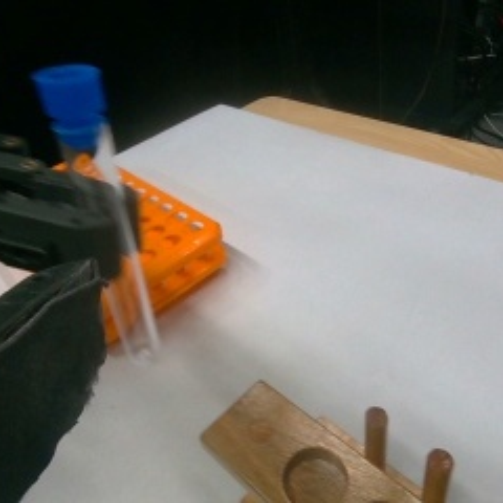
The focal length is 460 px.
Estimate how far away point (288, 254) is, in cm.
39.1
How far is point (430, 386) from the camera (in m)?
0.275
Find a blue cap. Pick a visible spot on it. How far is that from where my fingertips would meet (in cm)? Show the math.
Where the fingertips would meet: at (314, 277), depth ≈ 11.2 cm
Blue cap: at (70, 89), depth ≈ 13.0 cm
Forward = object depth − fingertip depth = 13.0 − 11.2 = 1.8 cm
Right of the fingertips ≈ -6.9 cm
Down from the fingertips ≈ -5.3 cm
Distance = √(forward² + right² + down²) = √(1.8² + (-6.9)² + (-5.3)²) = 8.9 cm
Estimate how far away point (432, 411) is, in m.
0.262
